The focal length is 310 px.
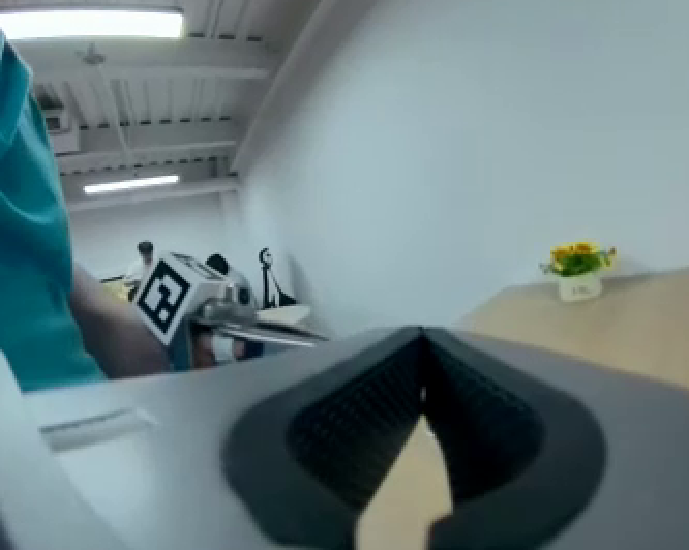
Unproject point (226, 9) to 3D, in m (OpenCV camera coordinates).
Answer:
(-0.880, -1.629, 1.568)

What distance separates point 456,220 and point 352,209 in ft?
2.415

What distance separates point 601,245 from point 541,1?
0.781 m

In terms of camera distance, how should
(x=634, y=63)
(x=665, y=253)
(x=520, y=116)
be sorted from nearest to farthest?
(x=634, y=63), (x=665, y=253), (x=520, y=116)

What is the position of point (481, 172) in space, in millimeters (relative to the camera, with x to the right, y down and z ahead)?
(479, -350, 990)

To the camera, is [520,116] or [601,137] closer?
[601,137]

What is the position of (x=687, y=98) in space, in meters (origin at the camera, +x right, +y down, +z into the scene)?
(0.809, -0.367, 0.377)

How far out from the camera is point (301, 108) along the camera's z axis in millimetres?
1945

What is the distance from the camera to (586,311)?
2.125 feet

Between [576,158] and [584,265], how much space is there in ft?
1.050

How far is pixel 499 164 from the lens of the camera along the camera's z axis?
2.996 feet

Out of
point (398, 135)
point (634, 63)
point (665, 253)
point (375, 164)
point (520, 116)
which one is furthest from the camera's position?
point (375, 164)

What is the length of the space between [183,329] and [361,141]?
1.444 metres

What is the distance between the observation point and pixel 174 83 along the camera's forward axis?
2.303 metres

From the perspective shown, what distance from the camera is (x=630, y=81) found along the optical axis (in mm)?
477

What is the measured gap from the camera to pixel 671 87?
40.0 centimetres

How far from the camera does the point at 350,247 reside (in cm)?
191.1

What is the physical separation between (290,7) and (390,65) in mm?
1079

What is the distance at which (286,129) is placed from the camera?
2215 mm

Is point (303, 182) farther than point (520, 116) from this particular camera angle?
Yes

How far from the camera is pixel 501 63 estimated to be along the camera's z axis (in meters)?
0.755

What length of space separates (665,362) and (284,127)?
248.4 centimetres

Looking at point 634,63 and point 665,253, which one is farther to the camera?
point 665,253
